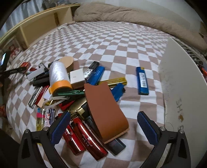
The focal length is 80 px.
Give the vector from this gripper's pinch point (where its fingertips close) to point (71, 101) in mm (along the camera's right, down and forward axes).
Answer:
(-65, -12, 19)

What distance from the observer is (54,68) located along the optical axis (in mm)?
139

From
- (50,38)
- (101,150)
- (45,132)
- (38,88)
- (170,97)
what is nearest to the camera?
(45,132)

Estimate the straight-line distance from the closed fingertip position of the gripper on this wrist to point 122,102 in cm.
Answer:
4.1

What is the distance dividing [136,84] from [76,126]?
15.0 centimetres

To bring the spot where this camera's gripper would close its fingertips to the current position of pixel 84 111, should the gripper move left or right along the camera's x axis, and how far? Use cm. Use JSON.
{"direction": "left", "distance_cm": 3.5}

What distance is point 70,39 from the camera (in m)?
0.39

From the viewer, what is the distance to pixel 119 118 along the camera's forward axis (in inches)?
4.14

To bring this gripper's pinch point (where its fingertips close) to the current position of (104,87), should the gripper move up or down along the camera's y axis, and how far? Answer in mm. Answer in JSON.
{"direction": "up", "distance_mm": 39}

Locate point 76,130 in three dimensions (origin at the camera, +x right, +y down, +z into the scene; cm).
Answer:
(-4.5, 6.8, 11.3)

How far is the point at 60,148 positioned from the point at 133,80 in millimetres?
211

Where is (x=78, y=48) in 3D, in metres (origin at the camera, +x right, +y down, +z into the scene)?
(-0.111, -0.175, 0.298)

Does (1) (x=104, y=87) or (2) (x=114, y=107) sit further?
(1) (x=104, y=87)

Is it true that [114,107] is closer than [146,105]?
Yes

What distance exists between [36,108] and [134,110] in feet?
0.73

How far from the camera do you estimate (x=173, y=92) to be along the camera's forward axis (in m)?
0.11

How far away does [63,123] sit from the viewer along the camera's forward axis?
81mm

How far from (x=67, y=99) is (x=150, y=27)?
0.96 m

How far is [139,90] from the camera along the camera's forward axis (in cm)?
15.9

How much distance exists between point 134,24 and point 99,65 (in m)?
0.75

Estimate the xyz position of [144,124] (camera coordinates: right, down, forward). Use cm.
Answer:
(5.0, 4.5, 8.4)

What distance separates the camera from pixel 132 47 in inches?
10.74

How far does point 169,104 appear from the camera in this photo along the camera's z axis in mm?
119

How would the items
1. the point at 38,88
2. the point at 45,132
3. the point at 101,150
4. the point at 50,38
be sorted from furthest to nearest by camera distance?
the point at 50,38 > the point at 38,88 > the point at 101,150 > the point at 45,132

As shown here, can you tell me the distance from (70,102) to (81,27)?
0.70 m

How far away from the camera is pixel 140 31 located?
43.1 cm

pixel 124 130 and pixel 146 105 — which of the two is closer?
pixel 124 130
